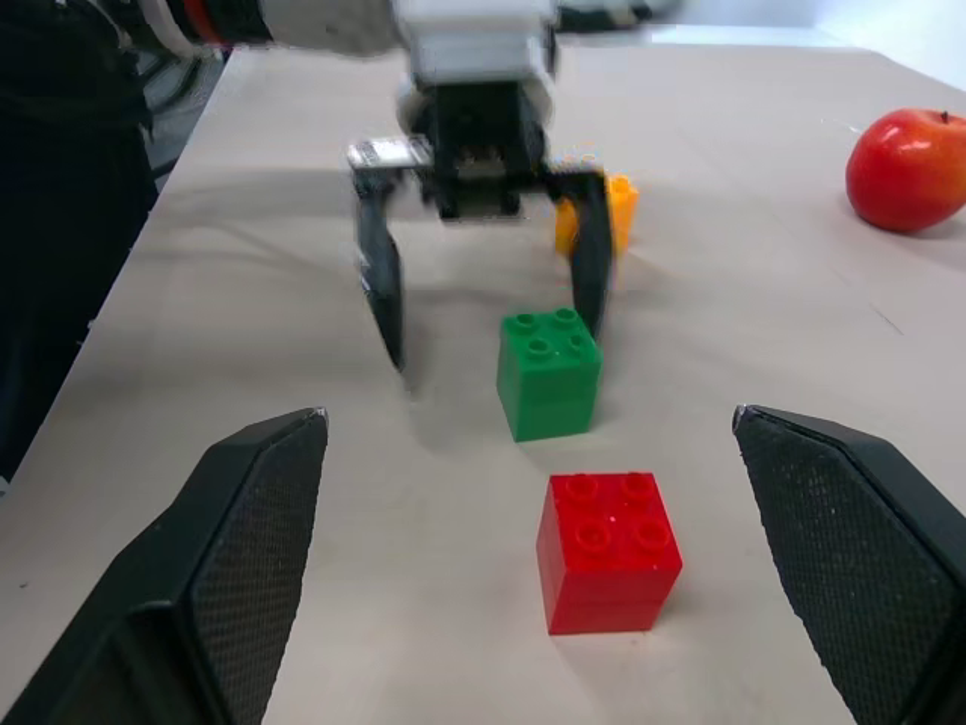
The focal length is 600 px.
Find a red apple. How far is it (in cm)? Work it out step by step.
Location: (909, 169)
Endpoints: (905, 107), (905, 233)
Apparent size = 233 - 107 = 126 px
True size ~ 7.4 cm
Depth = focal length * true size / apparent size = 600 * 7.4 / 126 = 35.2 cm
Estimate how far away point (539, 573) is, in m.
0.186
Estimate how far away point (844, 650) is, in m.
0.073
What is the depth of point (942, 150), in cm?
33.8
